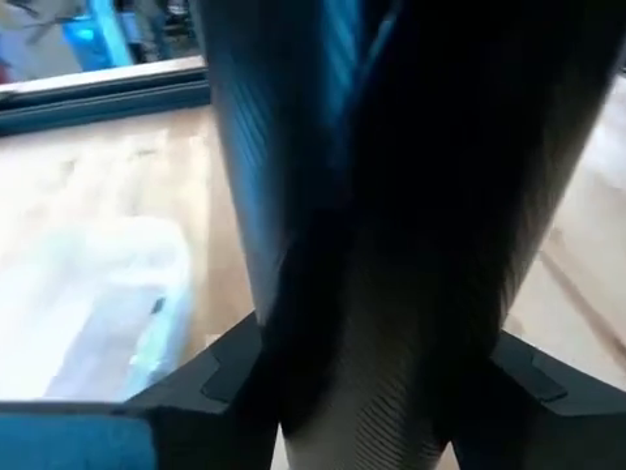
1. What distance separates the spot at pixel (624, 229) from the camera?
28.0 cm, roughly.
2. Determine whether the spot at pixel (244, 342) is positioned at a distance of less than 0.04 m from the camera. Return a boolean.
false
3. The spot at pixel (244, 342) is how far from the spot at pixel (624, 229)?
I get 30.2 cm.
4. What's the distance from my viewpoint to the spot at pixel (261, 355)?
7.2 cm from the camera.
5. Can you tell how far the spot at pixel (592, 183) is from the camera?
The depth is 31.8 cm.
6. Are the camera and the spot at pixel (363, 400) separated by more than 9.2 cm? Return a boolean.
false
